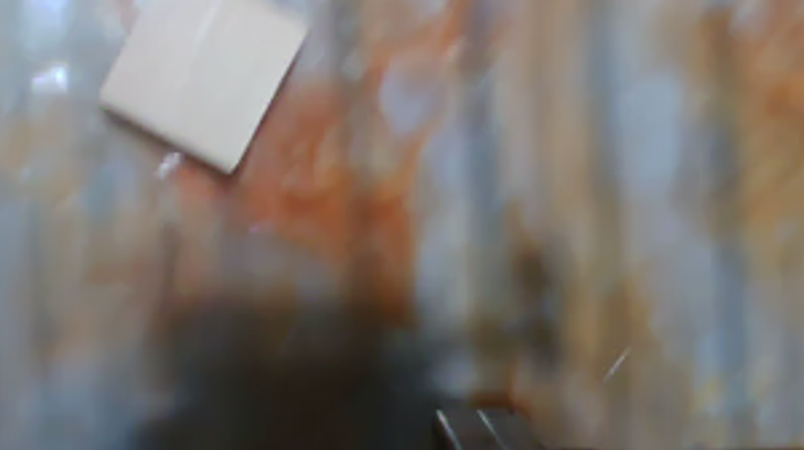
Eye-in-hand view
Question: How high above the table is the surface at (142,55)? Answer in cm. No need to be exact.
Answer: 5

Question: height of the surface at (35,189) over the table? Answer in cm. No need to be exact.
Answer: 0

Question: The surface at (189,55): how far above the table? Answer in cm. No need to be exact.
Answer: 5

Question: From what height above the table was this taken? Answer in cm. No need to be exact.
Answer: 42

